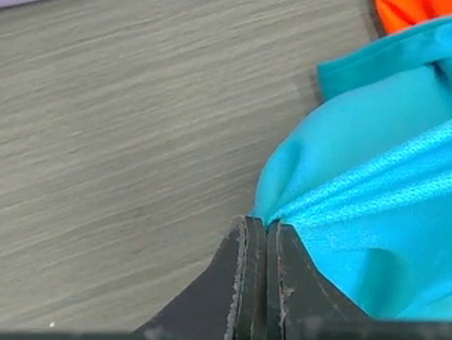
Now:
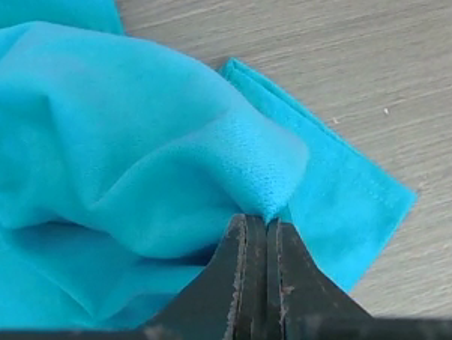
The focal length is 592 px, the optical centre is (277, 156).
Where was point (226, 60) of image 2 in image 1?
hidden
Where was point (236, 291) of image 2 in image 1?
on the gripper
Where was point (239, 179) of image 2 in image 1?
out of view
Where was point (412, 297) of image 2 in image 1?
out of view
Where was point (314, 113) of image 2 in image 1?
hidden
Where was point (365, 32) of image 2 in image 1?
hidden
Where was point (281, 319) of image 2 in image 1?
on the gripper
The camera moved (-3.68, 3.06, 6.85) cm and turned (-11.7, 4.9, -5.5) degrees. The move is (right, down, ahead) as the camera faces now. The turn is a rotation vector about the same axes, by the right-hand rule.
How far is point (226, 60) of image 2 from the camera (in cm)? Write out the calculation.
Match in image 1: hidden, so can't triangulate
Estimated depth ≈ 36.4 cm
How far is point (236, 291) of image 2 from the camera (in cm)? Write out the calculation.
Match in image 1: it moves with the camera, so can't triangulate
Estimated depth ≈ 9.2 cm
